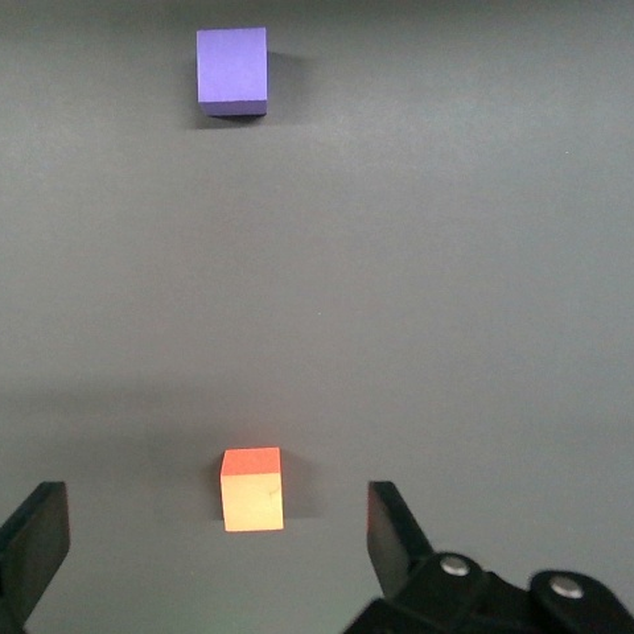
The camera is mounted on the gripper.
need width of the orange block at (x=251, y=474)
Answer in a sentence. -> To grasp the orange block at (x=251, y=474), the gripper must open about 5.8 cm.
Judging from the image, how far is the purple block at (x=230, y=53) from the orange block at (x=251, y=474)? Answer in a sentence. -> A straight line from the purple block at (x=230, y=53) to the orange block at (x=251, y=474) would be 39.1 cm long.
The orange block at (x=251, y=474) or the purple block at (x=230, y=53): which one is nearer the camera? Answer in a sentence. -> For the orange block at (x=251, y=474) versus the purple block at (x=230, y=53), closer to the camera is the purple block.
